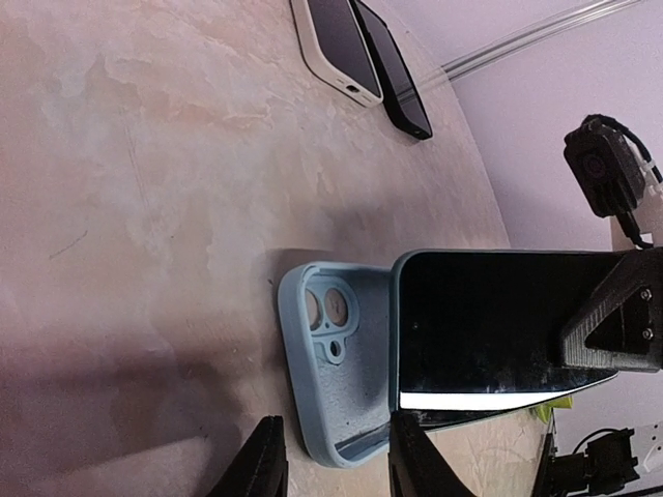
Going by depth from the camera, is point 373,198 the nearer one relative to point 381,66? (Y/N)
Y
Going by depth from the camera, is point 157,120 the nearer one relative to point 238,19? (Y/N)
Y
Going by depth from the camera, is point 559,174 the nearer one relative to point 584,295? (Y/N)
N
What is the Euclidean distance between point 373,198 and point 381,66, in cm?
14.0 cm
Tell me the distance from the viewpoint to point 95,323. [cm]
7.5 cm
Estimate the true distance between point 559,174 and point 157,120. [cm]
71.9 cm
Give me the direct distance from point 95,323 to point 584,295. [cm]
19.2 cm
